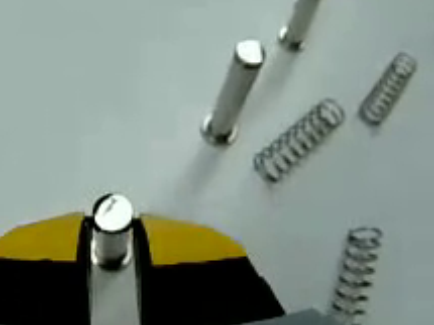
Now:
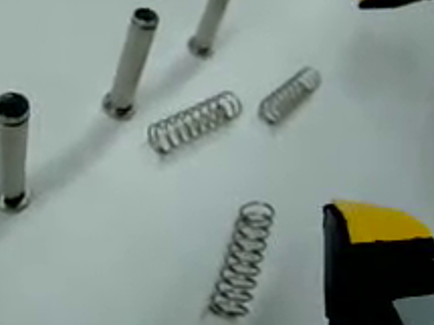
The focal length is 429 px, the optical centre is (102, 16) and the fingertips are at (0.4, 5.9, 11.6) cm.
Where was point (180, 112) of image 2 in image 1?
[284, 133]
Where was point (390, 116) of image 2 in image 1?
out of view
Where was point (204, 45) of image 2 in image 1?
[296, 39]
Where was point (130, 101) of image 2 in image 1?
[230, 127]
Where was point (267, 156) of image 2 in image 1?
[372, 164]
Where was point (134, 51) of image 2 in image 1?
[236, 85]
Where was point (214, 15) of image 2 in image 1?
[307, 10]
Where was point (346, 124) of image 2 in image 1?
out of view
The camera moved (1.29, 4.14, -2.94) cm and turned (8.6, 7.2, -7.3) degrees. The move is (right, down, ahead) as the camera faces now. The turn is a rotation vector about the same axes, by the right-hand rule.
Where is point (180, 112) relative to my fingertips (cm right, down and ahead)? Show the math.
Match in image 1: (284, 133)
Lens distortion: too large to triangulate
Depth by eye ≈ 20.7 cm
Right of the camera ≈ 3.9 cm
Down from the camera ≈ 4.8 cm
Offset = (right, down, depth) − fingertips = (3.9, 4.8, 20.7) − (0.4, 5.9, 11.6) = (3.5, -1.1, 9.1) cm
Between the fingers? no
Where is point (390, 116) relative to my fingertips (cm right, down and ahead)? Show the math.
Match in image 1: out of view, so can't triangulate
Depth by eye ≈ 24.1 cm
Right of the camera ≈ 19.8 cm
Down from the camera ≈ 6.9 cm
Offset = (right, down, depth) − fingertips = (19.8, 6.9, 24.1) − (0.4, 5.9, 11.6) = (19.4, 1.0, 12.5) cm
Between the fingers? no
